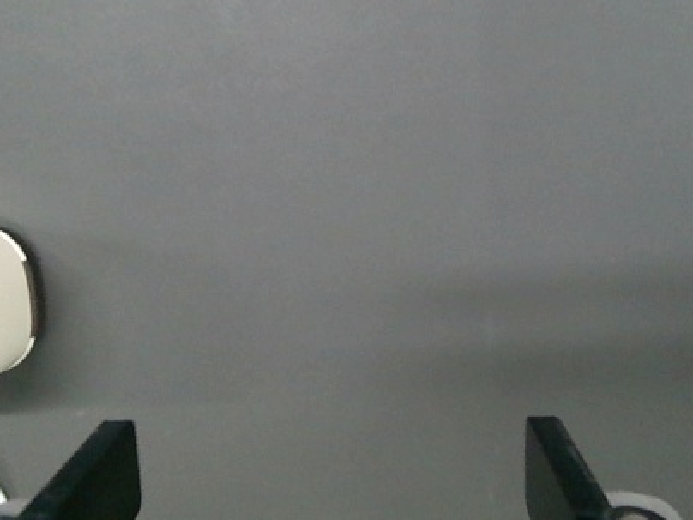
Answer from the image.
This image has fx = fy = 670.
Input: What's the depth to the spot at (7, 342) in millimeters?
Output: 570 mm
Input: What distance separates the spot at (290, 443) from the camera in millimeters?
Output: 632 mm
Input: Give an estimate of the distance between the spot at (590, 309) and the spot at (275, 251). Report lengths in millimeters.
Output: 285 mm
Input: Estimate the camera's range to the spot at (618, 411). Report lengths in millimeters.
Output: 607 mm
